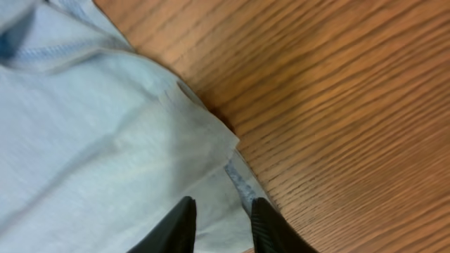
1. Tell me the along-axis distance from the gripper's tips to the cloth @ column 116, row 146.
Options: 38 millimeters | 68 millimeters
68 millimeters
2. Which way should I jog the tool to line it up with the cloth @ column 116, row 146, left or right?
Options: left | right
left
